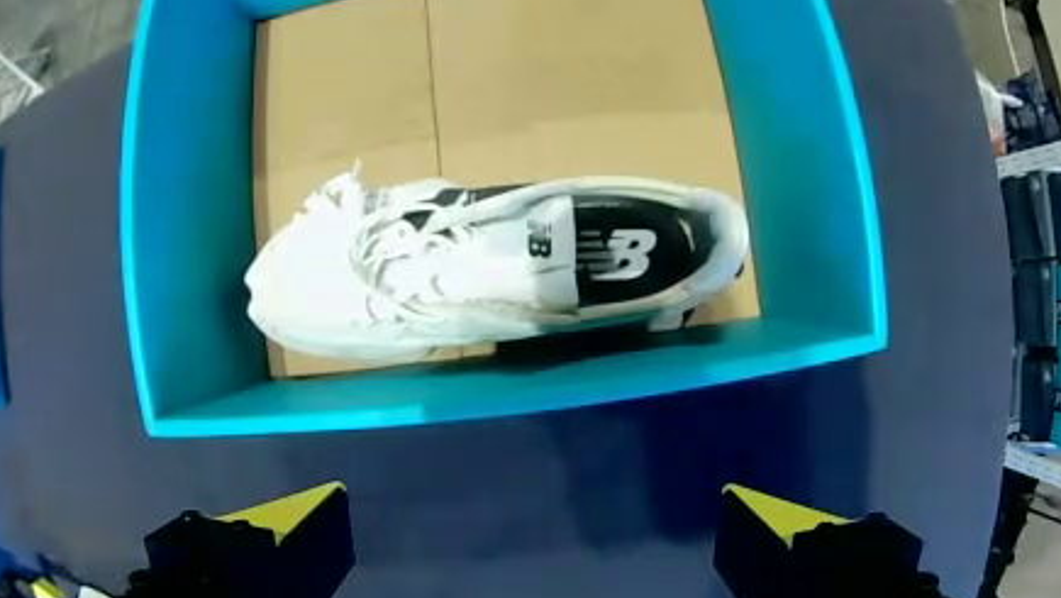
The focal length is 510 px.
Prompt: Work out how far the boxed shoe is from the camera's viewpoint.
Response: I'd estimate 23.8cm.

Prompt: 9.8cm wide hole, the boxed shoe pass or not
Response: Yes.

